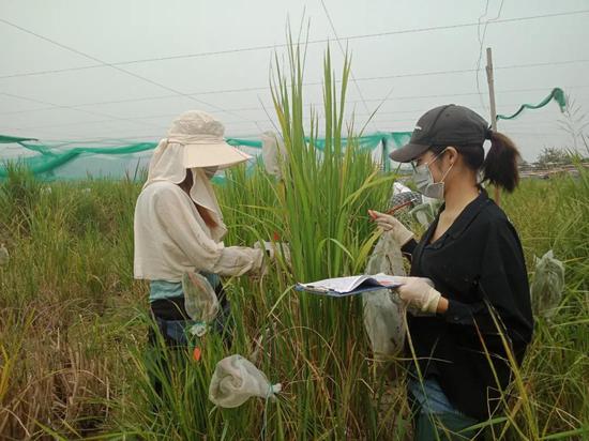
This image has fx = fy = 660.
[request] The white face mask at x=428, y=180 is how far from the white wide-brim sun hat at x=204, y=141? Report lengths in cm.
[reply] 82
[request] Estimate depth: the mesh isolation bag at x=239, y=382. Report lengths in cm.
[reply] 158
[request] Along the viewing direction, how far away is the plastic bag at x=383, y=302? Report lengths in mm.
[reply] 1721
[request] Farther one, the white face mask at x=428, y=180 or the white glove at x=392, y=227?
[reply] white glove
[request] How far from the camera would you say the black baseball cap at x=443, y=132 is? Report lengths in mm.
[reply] 1752
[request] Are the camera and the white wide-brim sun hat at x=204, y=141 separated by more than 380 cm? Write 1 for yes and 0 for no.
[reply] 0
